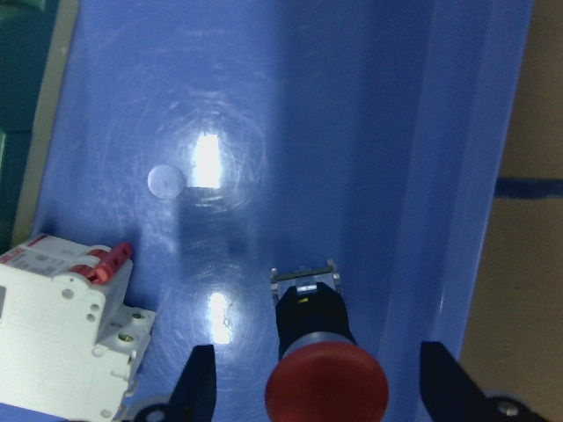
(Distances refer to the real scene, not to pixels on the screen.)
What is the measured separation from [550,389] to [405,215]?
0.447 feet

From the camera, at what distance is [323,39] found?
0.166m

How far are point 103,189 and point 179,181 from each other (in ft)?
0.109

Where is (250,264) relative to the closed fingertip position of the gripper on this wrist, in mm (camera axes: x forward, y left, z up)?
(30, 28, 33)

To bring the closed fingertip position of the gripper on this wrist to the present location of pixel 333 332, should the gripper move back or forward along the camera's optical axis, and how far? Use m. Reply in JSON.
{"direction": "back", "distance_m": 0.022}

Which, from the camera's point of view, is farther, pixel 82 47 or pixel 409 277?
pixel 409 277

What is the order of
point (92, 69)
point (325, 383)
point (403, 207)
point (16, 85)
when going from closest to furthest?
point (325, 383)
point (16, 85)
point (92, 69)
point (403, 207)

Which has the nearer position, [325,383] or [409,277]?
[325,383]

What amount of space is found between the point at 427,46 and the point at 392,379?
130mm

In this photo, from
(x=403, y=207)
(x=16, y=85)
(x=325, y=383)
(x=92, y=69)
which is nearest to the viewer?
(x=325, y=383)

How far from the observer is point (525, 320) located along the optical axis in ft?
0.688

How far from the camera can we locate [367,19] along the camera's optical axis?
164 millimetres

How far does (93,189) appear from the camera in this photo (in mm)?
177

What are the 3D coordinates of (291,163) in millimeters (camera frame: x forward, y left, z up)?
(179, -3, 21)

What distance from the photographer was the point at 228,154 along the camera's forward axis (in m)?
0.177

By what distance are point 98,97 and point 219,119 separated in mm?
50

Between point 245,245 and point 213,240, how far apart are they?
0.015 metres

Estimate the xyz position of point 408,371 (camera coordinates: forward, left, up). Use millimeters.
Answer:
(206, -62, -82)

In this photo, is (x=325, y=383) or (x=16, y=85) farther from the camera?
(x=16, y=85)

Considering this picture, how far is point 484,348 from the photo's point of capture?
21.3cm

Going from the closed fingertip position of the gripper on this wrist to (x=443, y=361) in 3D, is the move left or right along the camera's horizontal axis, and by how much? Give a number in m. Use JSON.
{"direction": "right", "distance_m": 0.038}

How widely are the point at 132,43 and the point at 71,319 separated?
0.367 feet

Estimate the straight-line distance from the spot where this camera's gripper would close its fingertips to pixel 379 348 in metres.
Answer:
0.057

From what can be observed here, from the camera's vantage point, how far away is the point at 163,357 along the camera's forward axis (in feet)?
0.658

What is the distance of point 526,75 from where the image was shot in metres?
0.177

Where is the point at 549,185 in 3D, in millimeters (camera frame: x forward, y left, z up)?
(191, -124, 12)

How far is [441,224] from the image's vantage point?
187 mm
